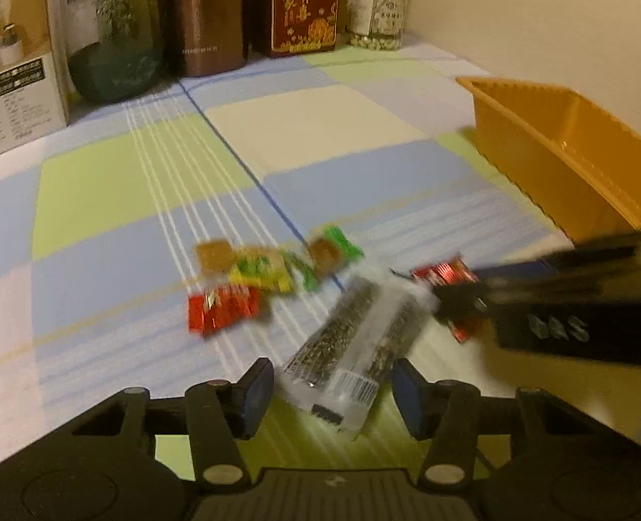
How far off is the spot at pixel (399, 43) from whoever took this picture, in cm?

The spot at pixel (399, 43) has a depth from the camera of 53.9 cm.

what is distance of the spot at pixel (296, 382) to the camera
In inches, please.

From where the picture was taken, the spot at pixel (296, 382) is about 6.1 in away.

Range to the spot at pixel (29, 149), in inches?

The range from the camera to the spot at pixel (29, 149) is 12.0 in.

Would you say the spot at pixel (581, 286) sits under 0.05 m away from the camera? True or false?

false

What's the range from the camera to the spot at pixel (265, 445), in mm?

From where the picture was taken, the spot at pixel (265, 445) is about 148 mm away.

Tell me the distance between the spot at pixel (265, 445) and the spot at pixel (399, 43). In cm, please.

The segment joining the spot at pixel (265, 445) and the spot at pixel (399, 43) has a length of 60.2 cm.

